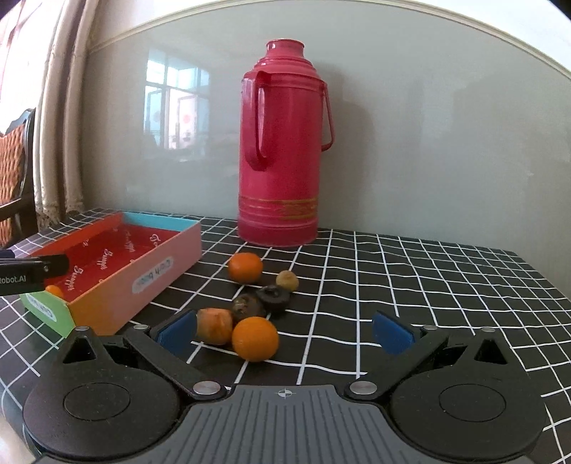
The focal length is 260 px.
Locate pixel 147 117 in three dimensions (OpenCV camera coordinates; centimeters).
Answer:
(-35.7, -33.8, 57.7)

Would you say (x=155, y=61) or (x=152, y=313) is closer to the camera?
(x=152, y=313)

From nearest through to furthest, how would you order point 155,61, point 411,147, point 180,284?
point 180,284
point 411,147
point 155,61

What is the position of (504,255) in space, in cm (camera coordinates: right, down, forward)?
(49.4, 2.1, 44.5)

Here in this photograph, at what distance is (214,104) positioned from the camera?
0.535m

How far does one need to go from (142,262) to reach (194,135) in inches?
16.77

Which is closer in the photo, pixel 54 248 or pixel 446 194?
pixel 54 248

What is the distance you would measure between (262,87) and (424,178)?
0.369 meters

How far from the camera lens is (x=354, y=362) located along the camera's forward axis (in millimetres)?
211

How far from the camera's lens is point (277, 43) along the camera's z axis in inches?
14.32

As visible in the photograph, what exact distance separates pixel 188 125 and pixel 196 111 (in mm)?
39

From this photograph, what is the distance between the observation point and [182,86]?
53.4 centimetres

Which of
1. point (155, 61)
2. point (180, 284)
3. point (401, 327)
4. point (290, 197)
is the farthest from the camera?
point (155, 61)

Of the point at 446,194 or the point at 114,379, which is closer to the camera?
the point at 114,379

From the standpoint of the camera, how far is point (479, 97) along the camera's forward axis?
0.399 metres

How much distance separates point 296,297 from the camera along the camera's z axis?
309 millimetres

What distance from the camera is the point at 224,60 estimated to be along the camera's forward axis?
1.624 feet

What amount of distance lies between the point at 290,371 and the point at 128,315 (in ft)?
0.568

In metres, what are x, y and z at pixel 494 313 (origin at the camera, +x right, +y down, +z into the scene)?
(0.277, 0.088, 0.262)

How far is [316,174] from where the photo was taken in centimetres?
45.1

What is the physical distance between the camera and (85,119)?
0.615 meters

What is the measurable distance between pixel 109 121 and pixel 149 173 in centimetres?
23.8

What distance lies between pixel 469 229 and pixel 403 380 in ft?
1.938
